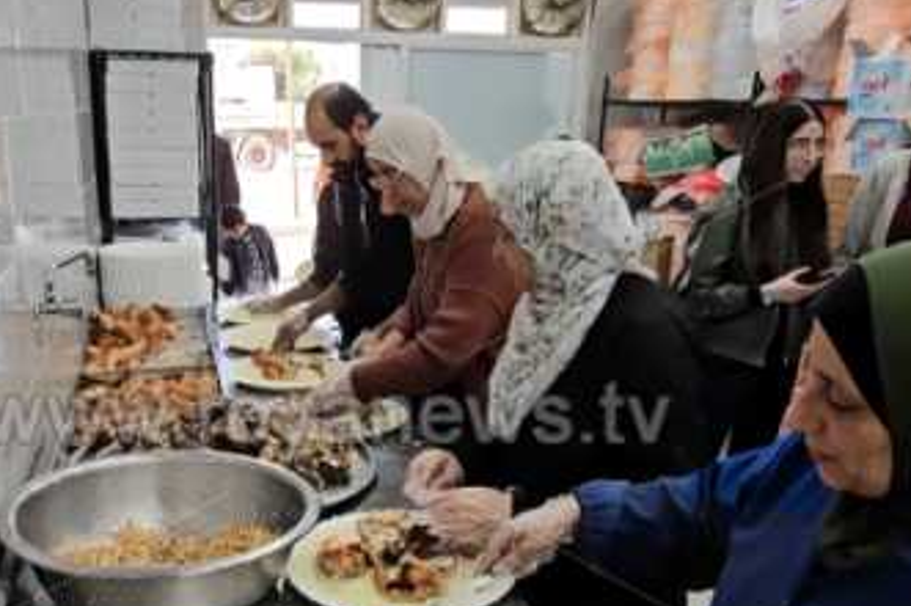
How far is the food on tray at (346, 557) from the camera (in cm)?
131.5
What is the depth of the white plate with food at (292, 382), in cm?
243.4
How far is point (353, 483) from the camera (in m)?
1.625
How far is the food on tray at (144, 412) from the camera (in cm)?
184.9
